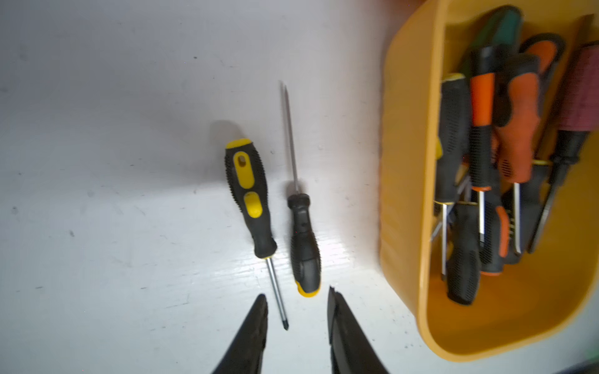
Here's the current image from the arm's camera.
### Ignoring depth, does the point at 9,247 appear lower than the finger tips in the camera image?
no

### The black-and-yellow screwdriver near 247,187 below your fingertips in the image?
no

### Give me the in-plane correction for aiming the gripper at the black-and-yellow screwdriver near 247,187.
left 1.3 in / up 1.0 in

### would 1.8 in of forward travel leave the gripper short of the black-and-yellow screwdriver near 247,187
yes

